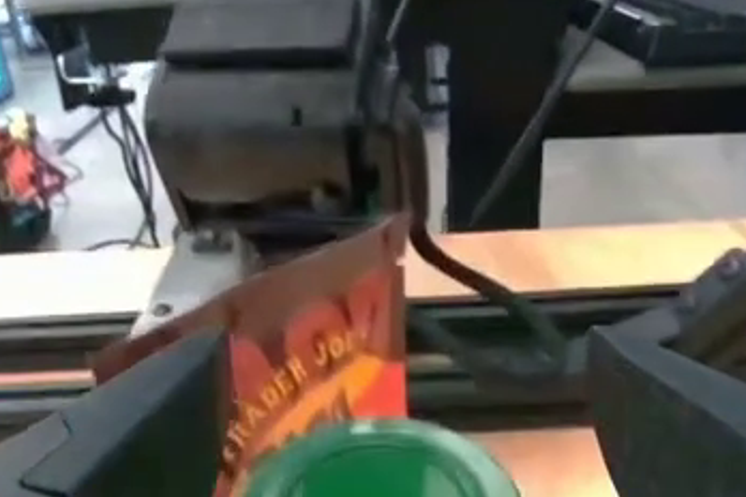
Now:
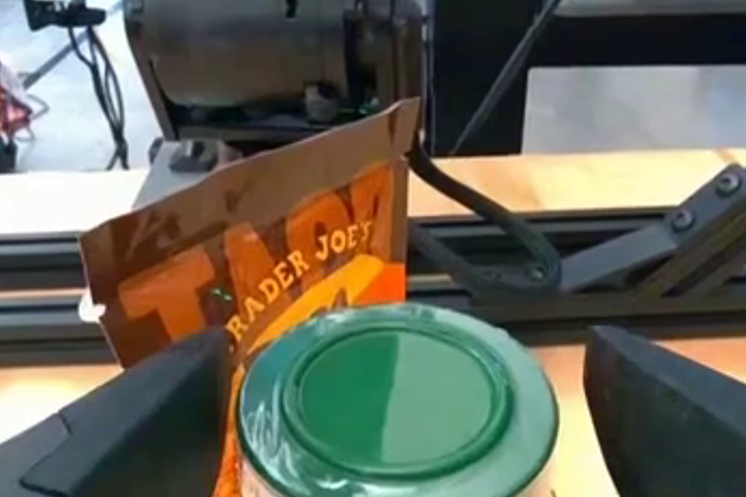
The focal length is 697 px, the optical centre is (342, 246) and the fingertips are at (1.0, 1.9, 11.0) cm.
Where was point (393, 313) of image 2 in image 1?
[381, 431]
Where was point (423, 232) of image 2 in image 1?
[427, 315]
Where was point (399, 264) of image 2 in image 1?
[398, 362]
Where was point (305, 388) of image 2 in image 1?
out of view
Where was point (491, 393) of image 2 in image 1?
out of view
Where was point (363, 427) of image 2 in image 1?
out of view
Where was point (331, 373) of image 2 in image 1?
[321, 491]
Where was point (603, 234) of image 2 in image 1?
[613, 314]
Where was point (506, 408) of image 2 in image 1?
out of view
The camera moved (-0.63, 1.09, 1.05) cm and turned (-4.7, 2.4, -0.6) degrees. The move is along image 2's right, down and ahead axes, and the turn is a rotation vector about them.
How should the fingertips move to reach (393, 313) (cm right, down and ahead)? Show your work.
Same point in image 1: (381, 431)
Lens distortion: small
With the camera's turn undone = (381, 431) rotated by (4.7, -2.4, 0.6) degrees = (350, 371)
Parallax in y = 371 - 313 = 58 px
Pixels from centre = 371 - 246 = 125 px
Depth = (focal length × move down - pixels from centre × move ahead) / parallax = (697 × 1.09 - 125 × 1.05) / 58 = (759.73 - 131.25) / 58 = 628.48 / 58 = 10.8 cm
Right of the camera = (x - centre x) × depth / focal length = (393 - 342) × 10.8 / 697 = 0.8 cm
Down from the camera = (y - centre y) × depth / focal length = (313 - 246) × 10.8 / 697 = 1.0 cm
From the fingertips = (right, down, depth) - fingertips = (0.8, 1.0, 10.8) - (1.0, 1.9, 11.0) = (-0.2, -0.9, -0.2) cm
Between the fingers? yes
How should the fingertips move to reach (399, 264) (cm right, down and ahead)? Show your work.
Same point in image 1: (398, 362)
Lens distortion: small
With the camera's turn undone = (398, 362) rotated by (4.7, -2.4, 0.6) degrees = (367, 304)
Parallax in y = 304 - 264 = 40 px
Pixels from centre = 304 - 246 = 58 px
Depth = (focal length × move down - pixels from centre × move ahead) / parallax = (697 × 1.09 - 58 × 1.05) / 40 = (759.73 - 60.9) / 40 = 698.83 / 40 = 17.5 cm
Right of the camera = (x - centre x) × depth / focal length = (399 - 342) × 17.5 / 697 = 1.4 cm
Down from the camera = (y - centre y) × depth / focal length = (264 - 246) × 17.5 / 697 = 0.5 cm
From the fingertips = (right, down, depth) - fingertips = (1.4, 0.5, 17.5) - (1.0, 1.9, 11.0) = (0.4, -1.4, 6.5) cm
Between the fingers? no
